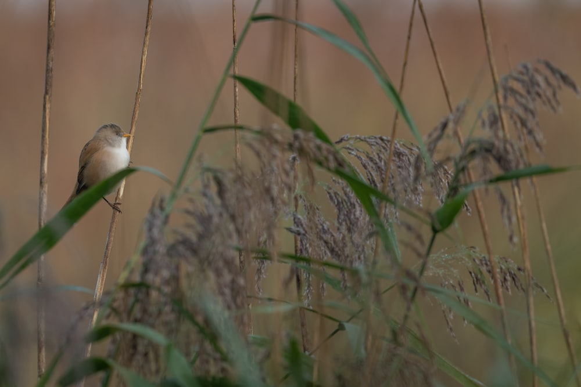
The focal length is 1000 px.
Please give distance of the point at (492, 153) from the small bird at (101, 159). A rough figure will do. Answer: 22 in
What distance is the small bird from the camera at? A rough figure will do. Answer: 42 in
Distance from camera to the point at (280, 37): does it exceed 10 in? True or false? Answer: True
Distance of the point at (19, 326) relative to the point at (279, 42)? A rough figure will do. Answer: 10 in
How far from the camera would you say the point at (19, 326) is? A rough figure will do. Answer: 23 in
